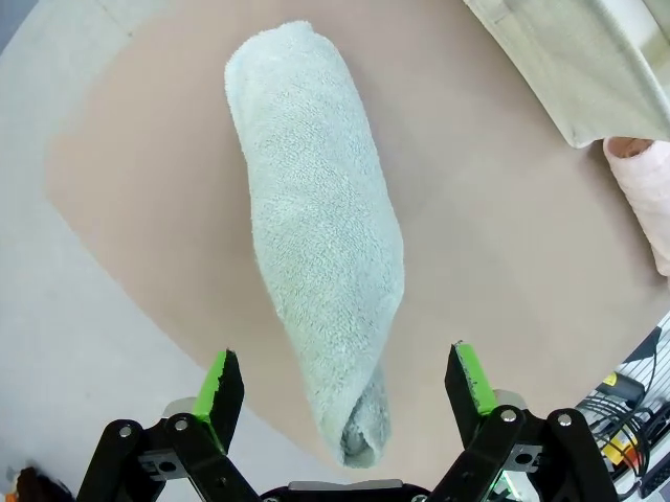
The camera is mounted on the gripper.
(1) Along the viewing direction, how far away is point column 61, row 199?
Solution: around 28.6 centimeters
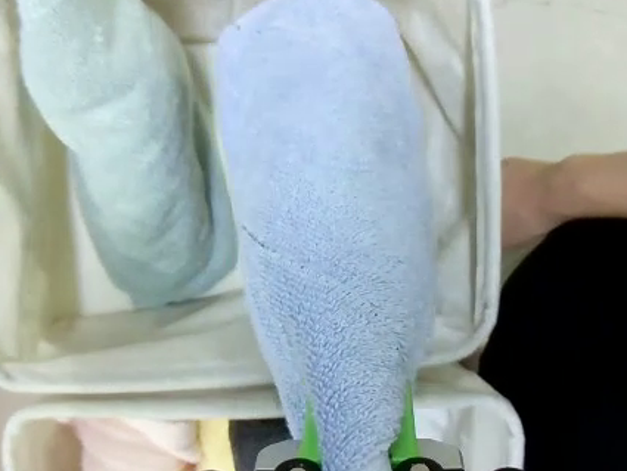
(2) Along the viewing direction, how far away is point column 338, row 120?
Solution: around 15.9 centimeters
